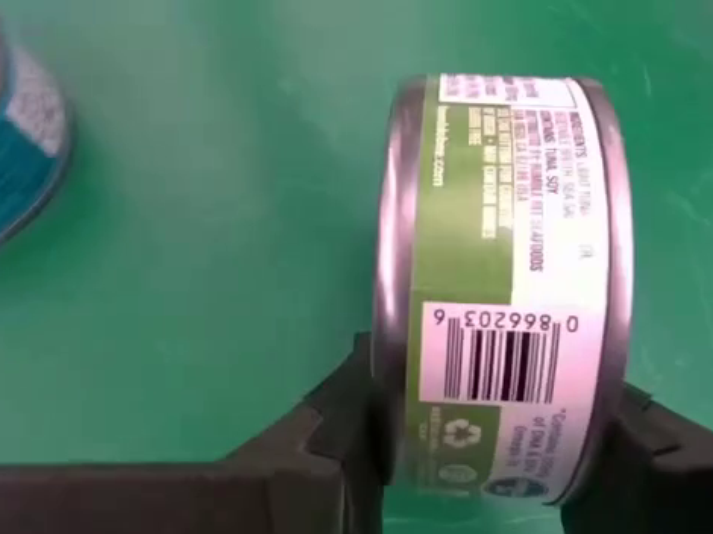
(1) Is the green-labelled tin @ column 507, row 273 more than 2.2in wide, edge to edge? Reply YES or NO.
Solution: NO
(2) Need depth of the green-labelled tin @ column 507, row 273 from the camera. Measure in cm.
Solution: 6.6cm
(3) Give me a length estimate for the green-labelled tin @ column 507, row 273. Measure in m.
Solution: 0.071m
